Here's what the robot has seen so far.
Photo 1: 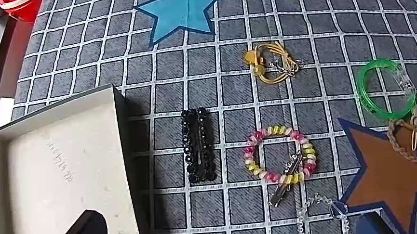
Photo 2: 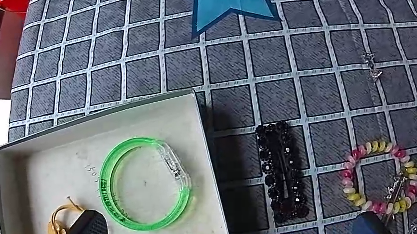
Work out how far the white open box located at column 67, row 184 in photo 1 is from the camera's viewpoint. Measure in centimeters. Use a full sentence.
The white open box located at column 67, row 184 in photo 1 has a depth from the camera of 31.1 cm.

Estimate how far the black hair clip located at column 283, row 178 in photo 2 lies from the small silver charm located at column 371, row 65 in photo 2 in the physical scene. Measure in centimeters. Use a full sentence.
The actual distance between the small silver charm located at column 371, row 65 in photo 2 and the black hair clip located at column 283, row 178 in photo 2 is close to 13.9 cm.

